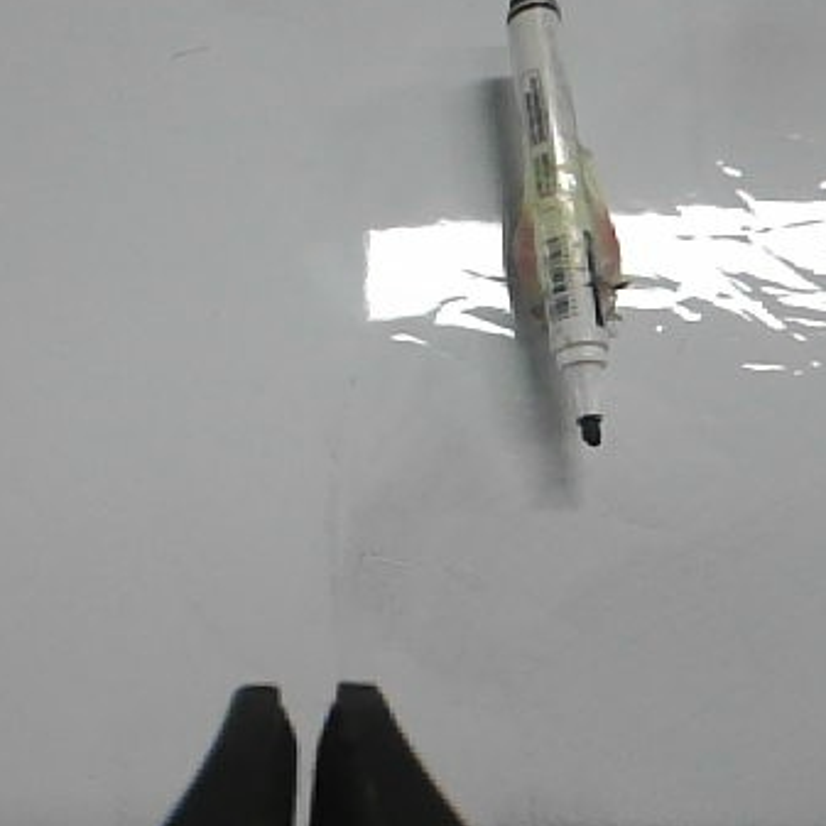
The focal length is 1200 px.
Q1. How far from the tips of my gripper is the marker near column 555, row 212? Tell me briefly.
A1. 23.4 cm.

